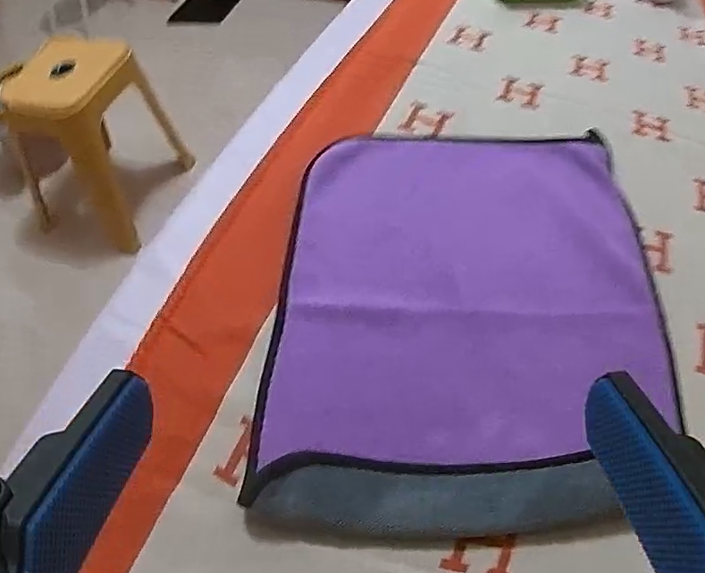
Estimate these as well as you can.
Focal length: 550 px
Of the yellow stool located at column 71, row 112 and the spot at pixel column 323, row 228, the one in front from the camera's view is the spot at pixel column 323, row 228.
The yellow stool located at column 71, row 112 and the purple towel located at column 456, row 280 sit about 1017 millimeters from each other.
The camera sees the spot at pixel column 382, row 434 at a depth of 342 millimeters.
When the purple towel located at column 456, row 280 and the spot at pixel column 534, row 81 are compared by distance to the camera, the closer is the purple towel located at column 456, row 280.
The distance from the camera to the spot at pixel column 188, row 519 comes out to 314 millimeters.
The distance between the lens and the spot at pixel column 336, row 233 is 431 millimeters.
